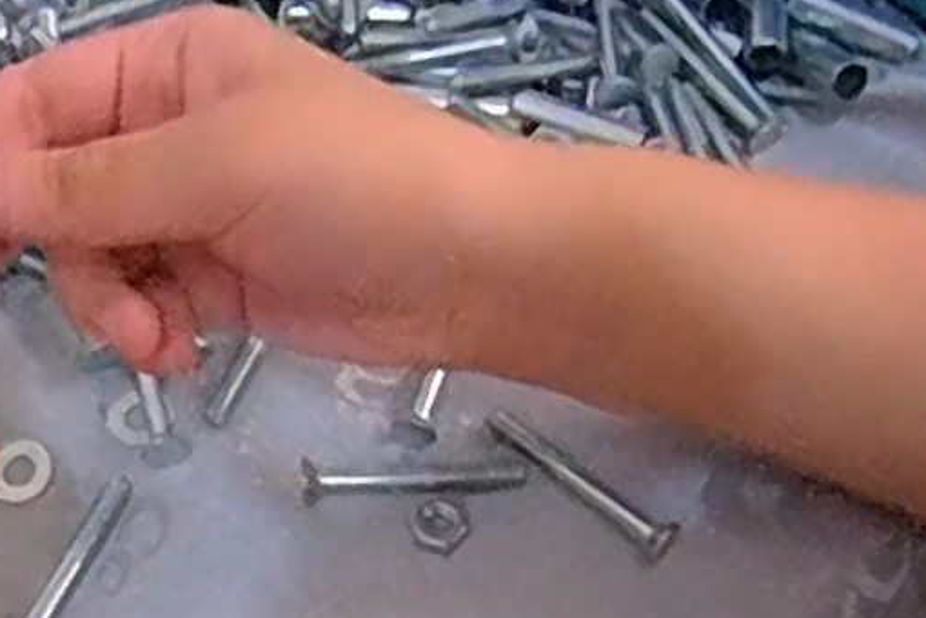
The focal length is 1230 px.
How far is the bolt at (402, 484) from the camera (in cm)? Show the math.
Opposite edges: (302, 483), (526, 480)
Real size: about 5.5 cm
Size in pixels = sqrt((526 - 302)^2 + (483 - 480)^2) = 224 px
Distance from the camera = focal length * real size / size in pixels = 1230 * 5.5 / 224 = 30.2 cm
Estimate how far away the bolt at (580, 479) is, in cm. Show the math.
Opposite edges: (485, 420), (669, 548)
Real size: about 5.5 cm
Size in pixels = sqrt((669 - 485)^2 + (548 - 420)^2) = 224 px
Distance from the camera = focal length * real size / size in pixels = 1230 * 5.5 / 224 = 30.2 cm
